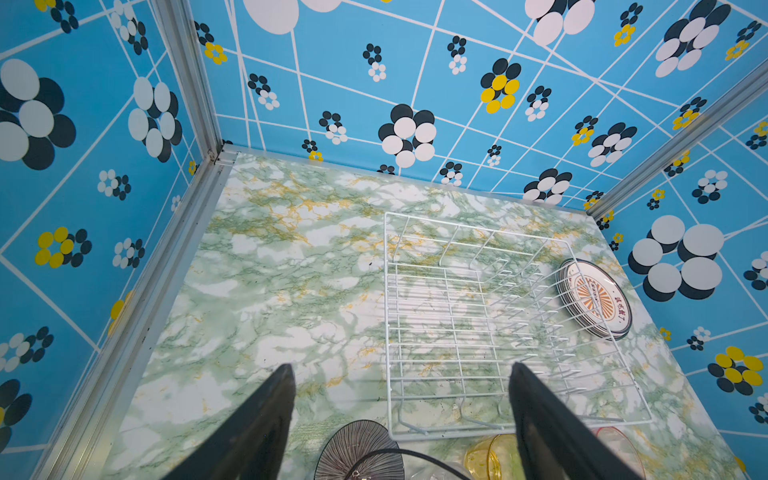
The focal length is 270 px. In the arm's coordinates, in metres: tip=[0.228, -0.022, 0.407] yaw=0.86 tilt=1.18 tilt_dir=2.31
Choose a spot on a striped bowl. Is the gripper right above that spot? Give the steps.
Striped bowl: pixel (359, 451)
Spot straight below the gripper: (317, 443)
Offset right in the picture ≈ 0.055 m
Offset up in the picture ≈ -0.008 m
Picture right, in the arm's axes = (cos(yaw), sin(yaw)) = (cos(0.86), sin(0.86)) = (0.652, 0.758)
Picture up, in the arm's axes = (-sin(yaw), cos(yaw)) = (-0.758, 0.652)
Move = offset right * picture right + offset up * picture up = 0.055 * (0.652, 0.758) + (-0.008) * (-0.758, 0.652) = (0.042, 0.036) m
New position = tip + move = (0.228, -0.022) + (0.042, 0.036) = (0.270, 0.014) m
Distance to move = sqrt(0.042^2 + 0.036^2) = 0.055 m
Lined up (within 0.02 m)? 0.055 >= 0.02, so no
